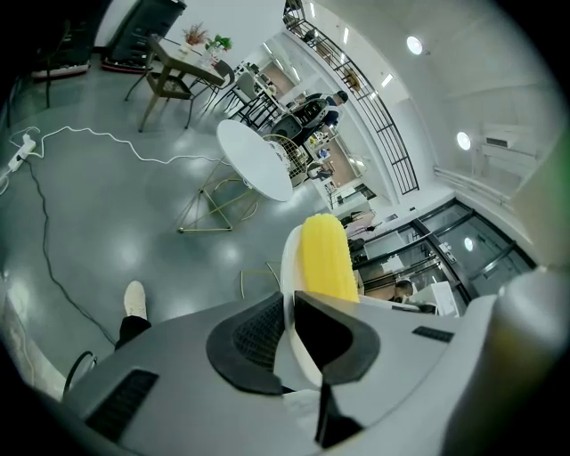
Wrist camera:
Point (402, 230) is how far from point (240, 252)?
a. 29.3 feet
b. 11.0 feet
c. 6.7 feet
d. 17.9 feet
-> d
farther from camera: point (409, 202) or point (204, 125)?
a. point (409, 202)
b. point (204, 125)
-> a
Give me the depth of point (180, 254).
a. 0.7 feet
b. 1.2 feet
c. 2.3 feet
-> c
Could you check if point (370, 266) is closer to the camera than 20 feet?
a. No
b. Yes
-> b
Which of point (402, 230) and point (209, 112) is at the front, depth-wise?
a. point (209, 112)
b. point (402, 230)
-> a
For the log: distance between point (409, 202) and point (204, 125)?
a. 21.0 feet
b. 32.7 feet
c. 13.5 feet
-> a
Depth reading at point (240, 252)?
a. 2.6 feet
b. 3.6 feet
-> b
